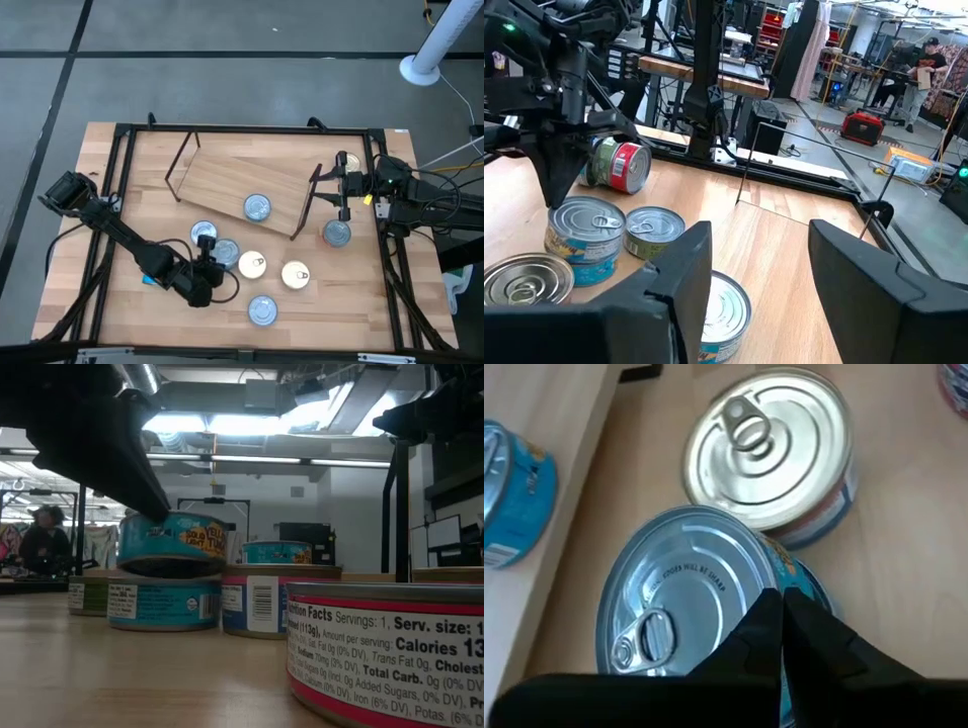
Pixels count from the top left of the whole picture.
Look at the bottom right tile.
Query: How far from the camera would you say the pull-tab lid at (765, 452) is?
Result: about 6 in
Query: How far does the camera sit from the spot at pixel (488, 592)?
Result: about 9 in
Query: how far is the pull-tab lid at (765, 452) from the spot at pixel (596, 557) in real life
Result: about 6 in
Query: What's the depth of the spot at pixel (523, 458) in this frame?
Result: about 8 in
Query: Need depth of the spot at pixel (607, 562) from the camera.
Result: about 10 in
